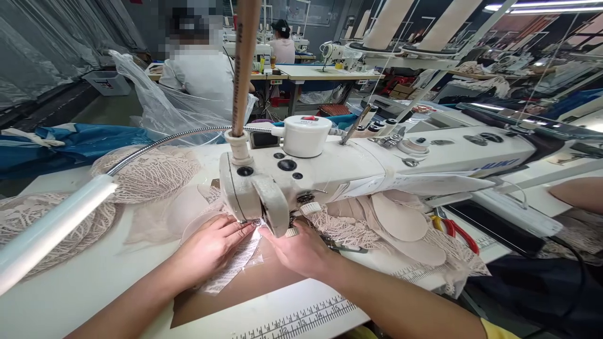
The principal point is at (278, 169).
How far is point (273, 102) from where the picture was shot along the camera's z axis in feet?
7.456

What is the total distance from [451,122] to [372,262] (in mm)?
363

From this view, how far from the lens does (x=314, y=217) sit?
26.9 centimetres

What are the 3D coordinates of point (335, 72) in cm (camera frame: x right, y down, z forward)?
(54.1, -123.6, 140.2)

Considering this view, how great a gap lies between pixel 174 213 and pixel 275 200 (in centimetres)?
31.3

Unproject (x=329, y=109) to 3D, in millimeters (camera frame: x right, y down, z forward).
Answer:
(504, -798, 1459)

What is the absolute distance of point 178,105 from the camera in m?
0.440

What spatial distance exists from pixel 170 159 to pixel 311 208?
0.386 meters

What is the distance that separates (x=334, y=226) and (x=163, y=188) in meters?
0.359

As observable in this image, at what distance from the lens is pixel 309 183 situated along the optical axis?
12.4 cm

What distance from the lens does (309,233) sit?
0.238 meters

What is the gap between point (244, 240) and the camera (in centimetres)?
26.1

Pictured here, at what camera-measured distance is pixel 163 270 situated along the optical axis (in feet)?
0.628

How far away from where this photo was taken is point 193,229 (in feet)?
0.770

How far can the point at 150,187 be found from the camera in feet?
0.989

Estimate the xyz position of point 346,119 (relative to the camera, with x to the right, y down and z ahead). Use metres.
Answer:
(0.327, -0.321, 0.711)
